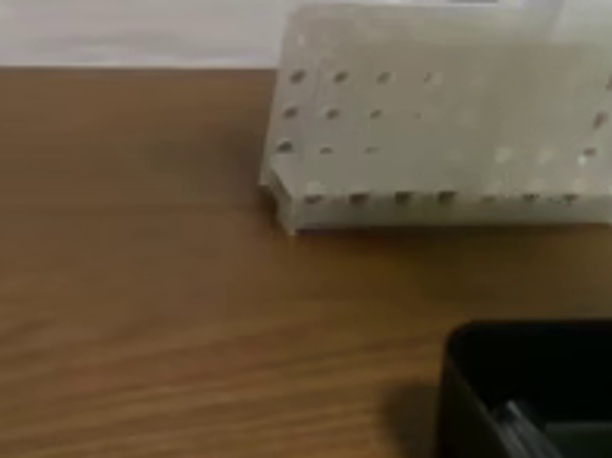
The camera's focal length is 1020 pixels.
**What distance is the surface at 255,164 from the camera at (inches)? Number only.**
21.5

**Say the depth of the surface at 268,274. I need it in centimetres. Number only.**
45.9

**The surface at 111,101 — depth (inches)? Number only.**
22.9

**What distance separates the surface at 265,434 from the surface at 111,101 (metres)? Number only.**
0.274

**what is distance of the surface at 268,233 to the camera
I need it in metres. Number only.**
0.488

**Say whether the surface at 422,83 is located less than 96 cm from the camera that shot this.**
yes

